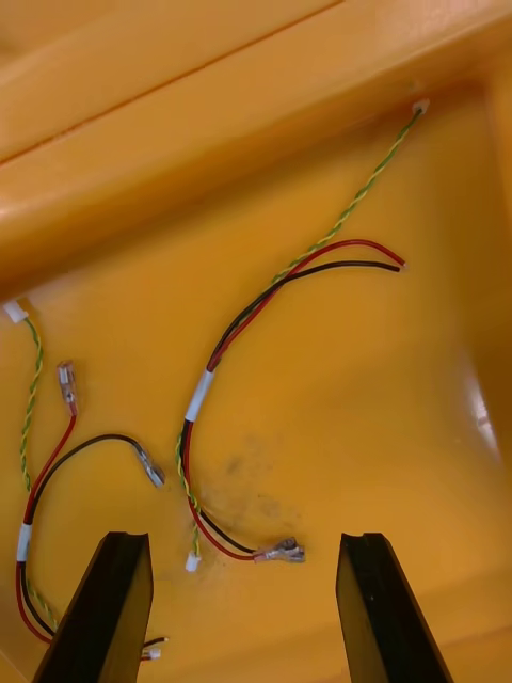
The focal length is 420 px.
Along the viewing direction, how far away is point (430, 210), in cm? That's 15.5 centimetres.
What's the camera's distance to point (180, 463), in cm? I'd say 18.1 centimetres.
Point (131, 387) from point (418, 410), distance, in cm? 12.2 centimetres or so.
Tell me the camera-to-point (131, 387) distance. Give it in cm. It's 17.3 centimetres away.
